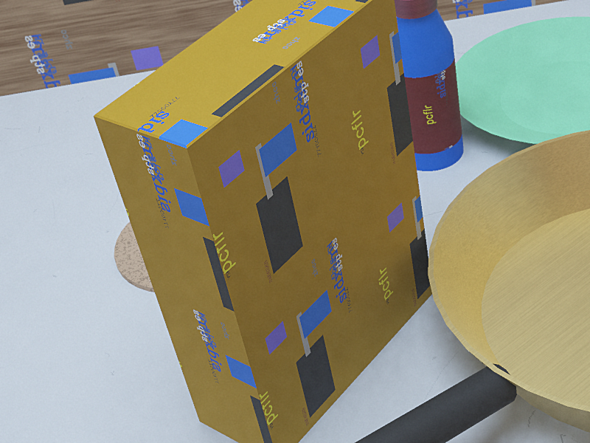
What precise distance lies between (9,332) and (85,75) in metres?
0.614

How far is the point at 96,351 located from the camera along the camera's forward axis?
672 millimetres

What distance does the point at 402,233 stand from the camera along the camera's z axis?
609mm

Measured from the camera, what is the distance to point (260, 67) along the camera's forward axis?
1.606 feet

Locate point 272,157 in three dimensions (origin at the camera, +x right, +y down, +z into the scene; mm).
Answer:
(-10, -29, 497)

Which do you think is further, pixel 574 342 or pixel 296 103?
pixel 574 342

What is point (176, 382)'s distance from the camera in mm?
639

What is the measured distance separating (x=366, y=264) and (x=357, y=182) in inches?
2.09

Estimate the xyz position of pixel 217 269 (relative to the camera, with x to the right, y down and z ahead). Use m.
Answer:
(-0.035, 0.022, 0.494)

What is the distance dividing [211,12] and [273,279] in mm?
744

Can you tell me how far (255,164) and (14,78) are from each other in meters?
0.845

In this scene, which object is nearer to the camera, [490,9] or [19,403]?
[19,403]

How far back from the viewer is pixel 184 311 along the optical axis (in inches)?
21.28

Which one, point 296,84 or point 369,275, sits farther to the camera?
point 369,275

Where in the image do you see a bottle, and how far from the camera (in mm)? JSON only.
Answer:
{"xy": [430, 84], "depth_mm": 711}

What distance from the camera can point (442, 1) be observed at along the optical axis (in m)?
1.215

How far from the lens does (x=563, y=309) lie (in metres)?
0.624

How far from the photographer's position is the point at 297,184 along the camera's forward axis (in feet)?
1.700
